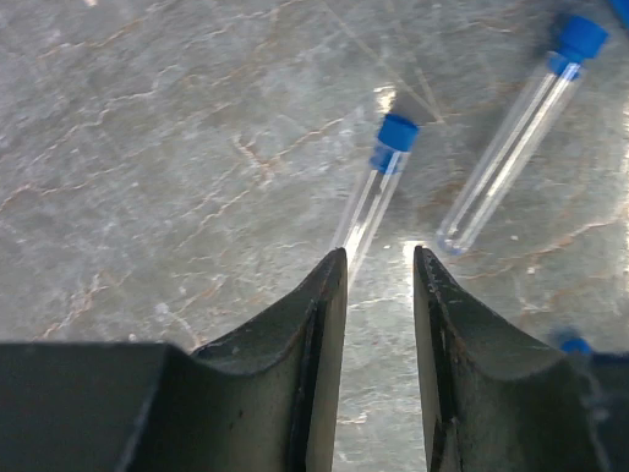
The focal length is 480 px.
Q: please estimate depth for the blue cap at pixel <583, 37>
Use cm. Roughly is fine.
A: 14 cm
